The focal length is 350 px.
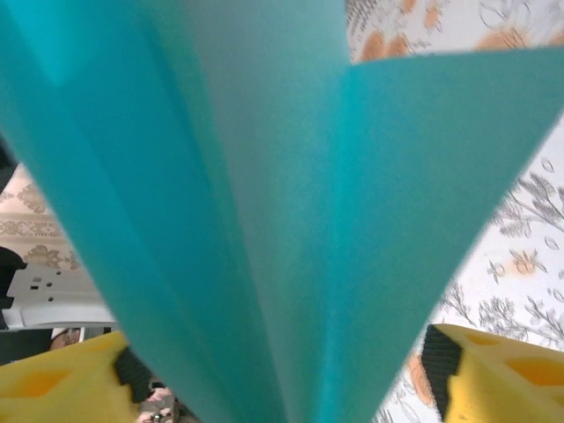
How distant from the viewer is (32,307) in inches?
15.10

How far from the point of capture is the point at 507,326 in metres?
0.176

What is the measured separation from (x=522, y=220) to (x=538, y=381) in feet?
0.420

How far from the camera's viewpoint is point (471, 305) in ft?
0.653

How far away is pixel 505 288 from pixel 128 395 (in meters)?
0.181

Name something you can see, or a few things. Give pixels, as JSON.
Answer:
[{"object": "layered paper", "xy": [264, 203]}]

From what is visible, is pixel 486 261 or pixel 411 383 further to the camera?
pixel 411 383

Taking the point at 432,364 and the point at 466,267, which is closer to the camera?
the point at 432,364

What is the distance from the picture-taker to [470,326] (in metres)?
0.198

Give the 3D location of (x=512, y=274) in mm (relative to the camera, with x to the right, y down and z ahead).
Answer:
(117, 33, 175)

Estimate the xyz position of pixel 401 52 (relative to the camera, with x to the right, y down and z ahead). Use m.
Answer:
(0.095, -0.129, 0.278)

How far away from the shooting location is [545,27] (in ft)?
0.552

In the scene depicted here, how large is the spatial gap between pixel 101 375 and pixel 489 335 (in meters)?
0.087

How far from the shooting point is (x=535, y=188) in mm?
168

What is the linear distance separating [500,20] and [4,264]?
0.514m

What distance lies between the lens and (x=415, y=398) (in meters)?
0.237

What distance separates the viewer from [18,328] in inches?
15.29

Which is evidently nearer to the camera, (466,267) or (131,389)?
(131,389)
